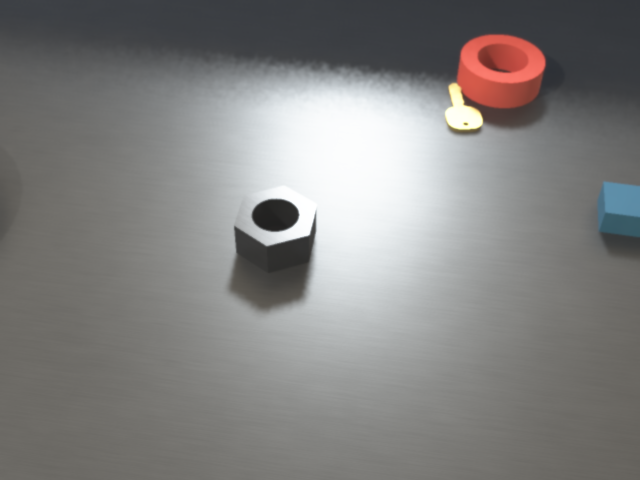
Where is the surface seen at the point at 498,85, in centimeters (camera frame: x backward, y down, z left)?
(-53.0, -9.4, -10.8)

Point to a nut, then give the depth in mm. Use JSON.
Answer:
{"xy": [271, 214], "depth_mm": 460}

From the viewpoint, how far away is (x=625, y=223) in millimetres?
460

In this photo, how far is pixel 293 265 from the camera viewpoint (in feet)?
1.464

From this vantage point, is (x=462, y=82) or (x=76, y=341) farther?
(x=462, y=82)

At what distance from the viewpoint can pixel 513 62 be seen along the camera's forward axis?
0.562 meters

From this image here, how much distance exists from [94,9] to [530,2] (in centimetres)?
31.1

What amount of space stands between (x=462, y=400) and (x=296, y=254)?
111 millimetres

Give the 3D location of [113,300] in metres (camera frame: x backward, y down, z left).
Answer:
(-0.430, 0.030, 0.102)

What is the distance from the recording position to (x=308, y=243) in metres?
0.439

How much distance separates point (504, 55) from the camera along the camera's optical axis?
22.13 inches

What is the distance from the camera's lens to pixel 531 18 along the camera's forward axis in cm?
61.3

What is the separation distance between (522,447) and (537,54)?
0.274m

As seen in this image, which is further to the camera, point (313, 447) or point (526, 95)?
point (526, 95)

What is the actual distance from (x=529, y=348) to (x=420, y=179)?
0.126 m

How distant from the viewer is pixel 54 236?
0.460m

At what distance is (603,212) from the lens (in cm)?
46.2

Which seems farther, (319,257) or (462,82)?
(462,82)
